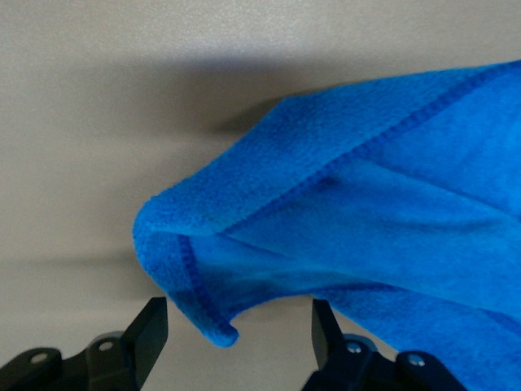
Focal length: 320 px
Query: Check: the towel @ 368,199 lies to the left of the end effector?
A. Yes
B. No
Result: B
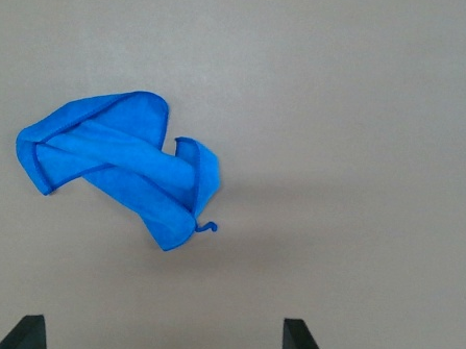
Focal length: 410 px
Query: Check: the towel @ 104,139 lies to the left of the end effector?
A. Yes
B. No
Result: A
